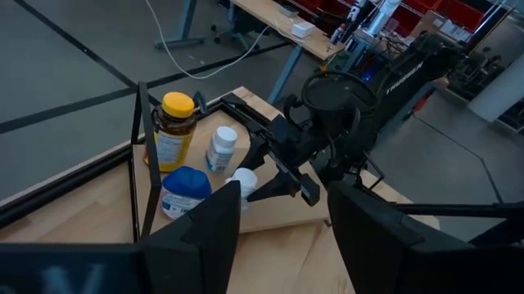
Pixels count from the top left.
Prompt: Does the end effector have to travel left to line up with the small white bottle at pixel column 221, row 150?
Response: yes

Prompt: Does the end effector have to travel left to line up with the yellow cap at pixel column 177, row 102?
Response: yes

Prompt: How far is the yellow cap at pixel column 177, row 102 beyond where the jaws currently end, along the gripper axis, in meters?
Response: 0.314 m

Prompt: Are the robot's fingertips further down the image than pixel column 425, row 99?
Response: yes

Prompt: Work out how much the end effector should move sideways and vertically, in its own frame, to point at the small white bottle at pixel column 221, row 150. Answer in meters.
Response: 0.087 m to the left / 0.109 m down

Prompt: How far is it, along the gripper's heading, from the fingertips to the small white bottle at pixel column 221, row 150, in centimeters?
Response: 35.0 cm

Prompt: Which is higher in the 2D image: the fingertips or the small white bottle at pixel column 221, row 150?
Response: the small white bottle at pixel column 221, row 150

